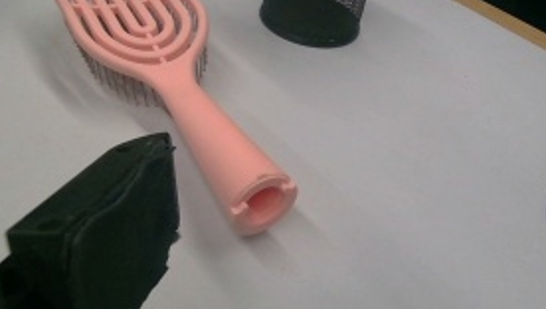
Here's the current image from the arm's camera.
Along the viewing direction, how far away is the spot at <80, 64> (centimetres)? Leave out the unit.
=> 26.8
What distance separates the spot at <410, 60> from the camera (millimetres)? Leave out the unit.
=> 332
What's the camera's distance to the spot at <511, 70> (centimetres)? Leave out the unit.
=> 34.3
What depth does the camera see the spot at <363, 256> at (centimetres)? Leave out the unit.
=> 19.8
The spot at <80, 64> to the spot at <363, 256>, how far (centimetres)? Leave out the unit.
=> 19.8
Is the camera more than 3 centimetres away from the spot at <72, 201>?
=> yes
